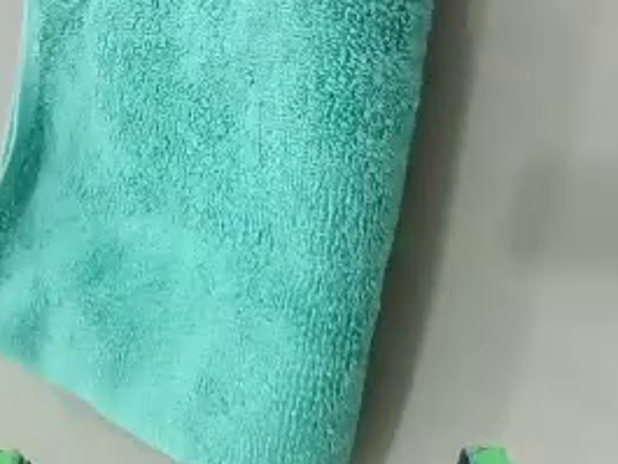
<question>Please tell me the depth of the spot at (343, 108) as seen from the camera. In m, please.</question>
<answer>0.202</answer>
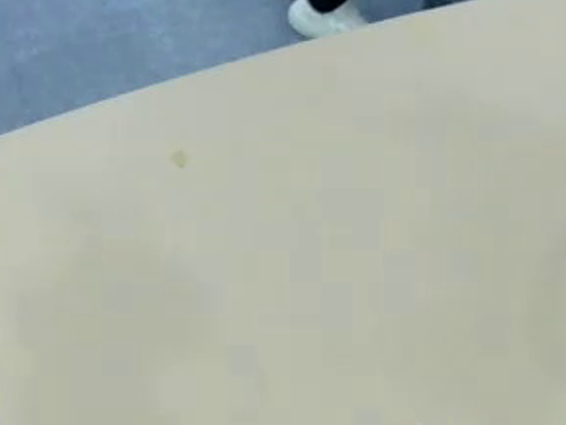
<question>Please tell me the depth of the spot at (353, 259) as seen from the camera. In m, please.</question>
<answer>0.725</answer>
